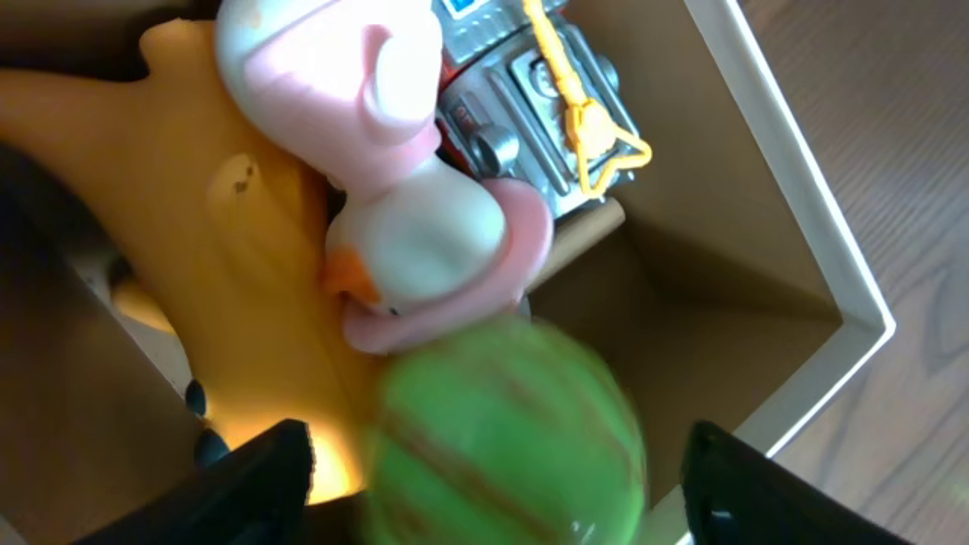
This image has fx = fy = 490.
Question: How far left or right, up or down, and forward or back must the fingertips move to reach the pink-and-white toy at (439, 236)?
Answer: 1.1 cm left; 2.6 cm up; 4.4 cm forward

Question: Break down the path from the hand to the green ball at (509, 462) into its three gripper-frame parts.
Answer: 0.5 cm right; 1.2 cm down; 0.8 cm forward

Question: How far must the jaws travel forward to reach the level of the orange toy at (203, 199)?
Answer: 4.4 cm

Question: Relative to the claw's center line in the wrist camera, how far up or down is the orange toy at (203, 199)?
Answer: 3.6 cm up

Question: What side-to-side motion aligns the claw with the orange toy at (203, 199)?
Answer: 6.9 cm left

